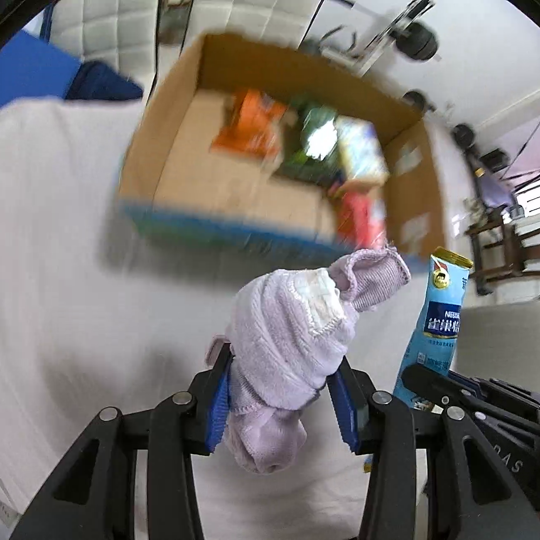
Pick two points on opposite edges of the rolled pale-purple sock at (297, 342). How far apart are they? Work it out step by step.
Real size ≈ 4.9 cm
Edge pixels: (235, 301), (337, 368)
Size in the image = √((337 − 235)² + (368 − 301)²) = 122 px
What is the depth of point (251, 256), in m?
0.276
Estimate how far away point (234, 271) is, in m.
0.268
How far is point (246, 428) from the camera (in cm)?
9.5
